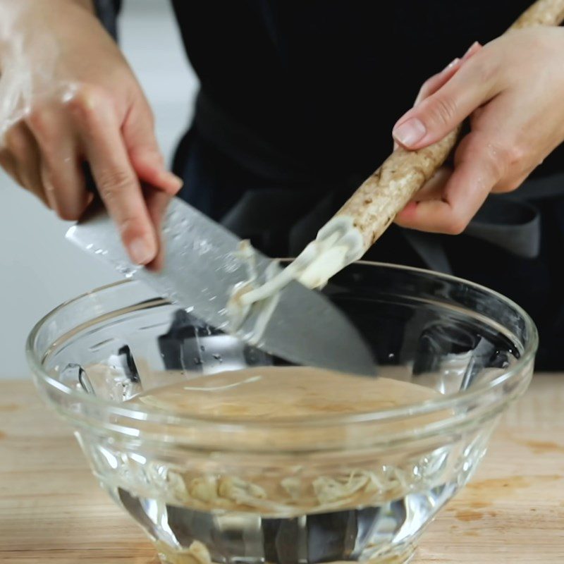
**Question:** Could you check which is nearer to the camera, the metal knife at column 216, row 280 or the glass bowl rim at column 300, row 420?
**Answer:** the glass bowl rim

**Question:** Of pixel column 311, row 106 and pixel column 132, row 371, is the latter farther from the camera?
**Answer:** no

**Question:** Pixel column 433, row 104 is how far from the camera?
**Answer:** 73.9 cm

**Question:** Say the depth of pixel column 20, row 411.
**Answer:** 84.7 cm

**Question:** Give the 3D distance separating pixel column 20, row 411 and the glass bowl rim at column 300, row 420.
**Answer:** 31.4 cm

